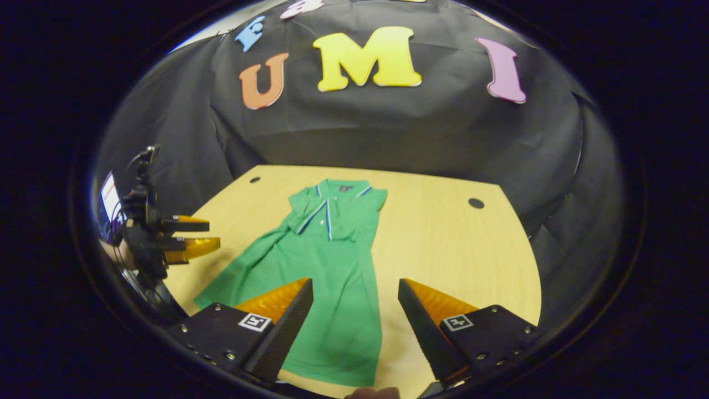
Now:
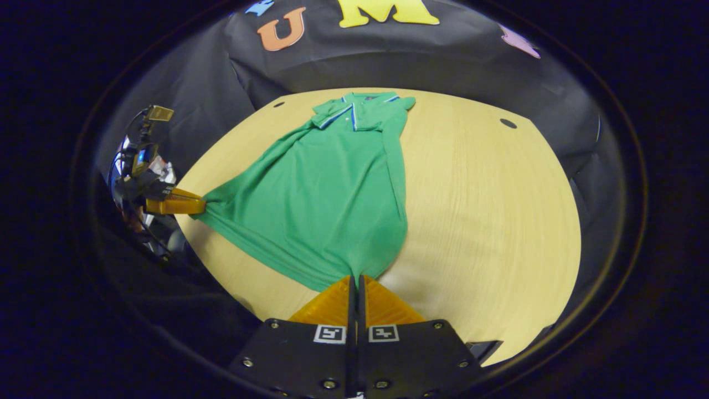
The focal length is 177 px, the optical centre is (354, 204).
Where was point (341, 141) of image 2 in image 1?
[318, 252]
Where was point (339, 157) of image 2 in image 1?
[318, 273]
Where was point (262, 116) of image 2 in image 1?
[239, 192]
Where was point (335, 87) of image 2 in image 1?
[310, 165]
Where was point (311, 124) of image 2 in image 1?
[288, 227]
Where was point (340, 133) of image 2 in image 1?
[317, 243]
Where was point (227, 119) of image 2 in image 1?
[205, 182]
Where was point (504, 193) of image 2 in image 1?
[462, 294]
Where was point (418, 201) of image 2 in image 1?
[386, 316]
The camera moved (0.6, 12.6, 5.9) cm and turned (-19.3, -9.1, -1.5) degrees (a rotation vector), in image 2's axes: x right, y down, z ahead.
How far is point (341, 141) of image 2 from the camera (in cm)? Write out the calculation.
Match in image 1: (318, 252)
Lens distortion: too large to triangulate
Depth ≈ 31.8 cm
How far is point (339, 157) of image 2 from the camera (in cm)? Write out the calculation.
Match in image 1: (318, 273)
Lens distortion: too large to triangulate
Depth ≈ 28.8 cm
